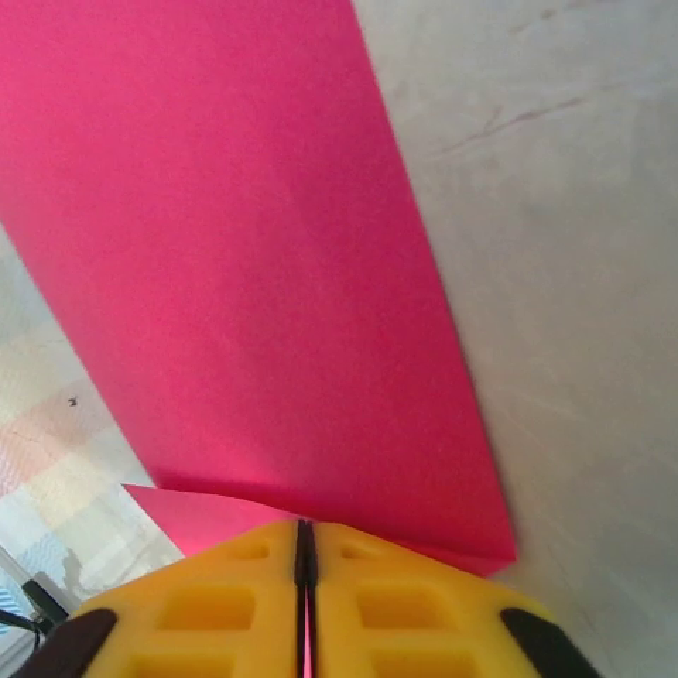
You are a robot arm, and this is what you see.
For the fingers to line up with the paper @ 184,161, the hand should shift 0.7 in to the left.
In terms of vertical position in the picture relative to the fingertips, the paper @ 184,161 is further up.
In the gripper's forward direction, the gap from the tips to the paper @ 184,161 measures 0.4 in.
